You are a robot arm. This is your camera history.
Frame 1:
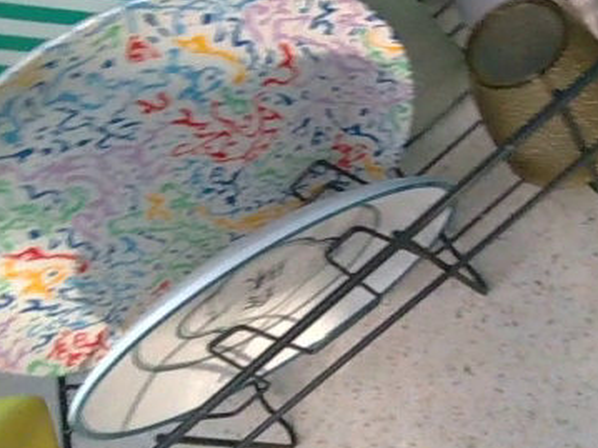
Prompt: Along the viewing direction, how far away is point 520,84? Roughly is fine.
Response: 27 cm

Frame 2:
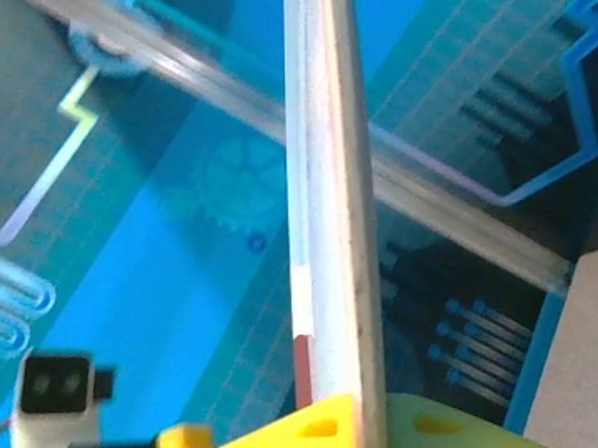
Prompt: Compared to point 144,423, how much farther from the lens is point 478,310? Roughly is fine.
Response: 13 cm

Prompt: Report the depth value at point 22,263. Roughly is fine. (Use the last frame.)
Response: 85 cm

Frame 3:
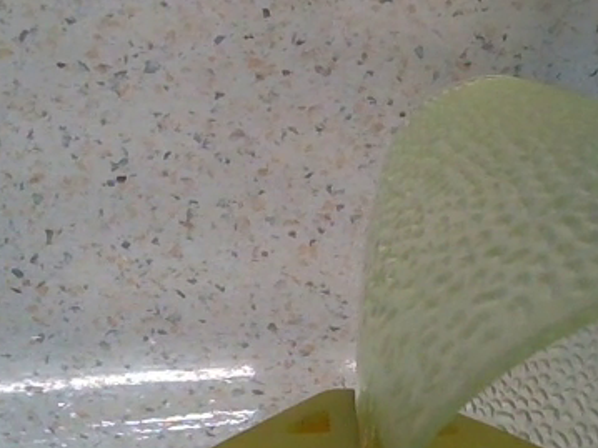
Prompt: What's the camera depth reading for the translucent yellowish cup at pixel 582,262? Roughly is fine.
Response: 7 cm

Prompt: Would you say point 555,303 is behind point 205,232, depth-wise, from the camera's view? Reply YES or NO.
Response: NO

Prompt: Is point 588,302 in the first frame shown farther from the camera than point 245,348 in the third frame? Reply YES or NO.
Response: YES

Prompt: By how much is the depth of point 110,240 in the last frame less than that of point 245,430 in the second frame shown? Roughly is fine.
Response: 65 cm

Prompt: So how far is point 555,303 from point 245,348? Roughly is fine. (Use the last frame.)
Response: 16 cm

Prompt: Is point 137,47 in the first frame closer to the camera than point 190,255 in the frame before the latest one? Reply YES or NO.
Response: YES

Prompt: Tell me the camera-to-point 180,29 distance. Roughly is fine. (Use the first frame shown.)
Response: 25 cm

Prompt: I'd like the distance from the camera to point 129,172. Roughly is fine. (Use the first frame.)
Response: 30 cm

